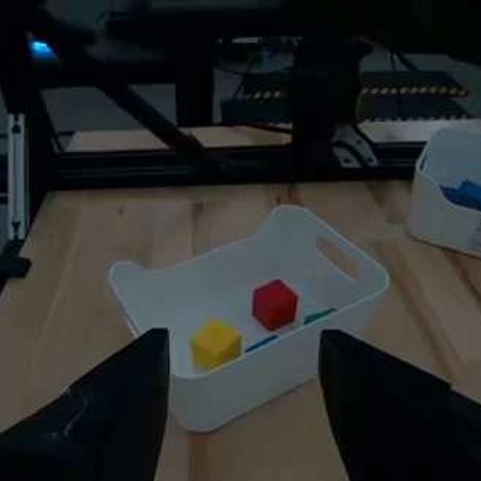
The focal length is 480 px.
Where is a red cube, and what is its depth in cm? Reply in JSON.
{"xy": [275, 304], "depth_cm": 41.6}
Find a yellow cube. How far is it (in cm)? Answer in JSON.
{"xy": [217, 344], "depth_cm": 36.7}
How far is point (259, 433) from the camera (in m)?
0.358
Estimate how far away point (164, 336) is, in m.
0.099
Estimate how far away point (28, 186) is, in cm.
58.5
